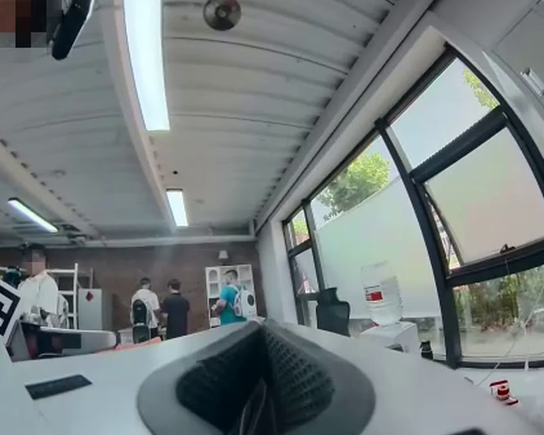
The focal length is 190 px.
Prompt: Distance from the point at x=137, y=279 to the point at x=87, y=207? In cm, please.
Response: ~193.6 cm

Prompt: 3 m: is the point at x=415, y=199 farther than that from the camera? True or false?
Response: false

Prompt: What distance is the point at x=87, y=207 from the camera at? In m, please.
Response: 2.799 m or so.

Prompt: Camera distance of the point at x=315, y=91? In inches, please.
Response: The depth is 71.2 in.

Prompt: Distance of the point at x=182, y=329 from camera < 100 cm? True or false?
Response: false

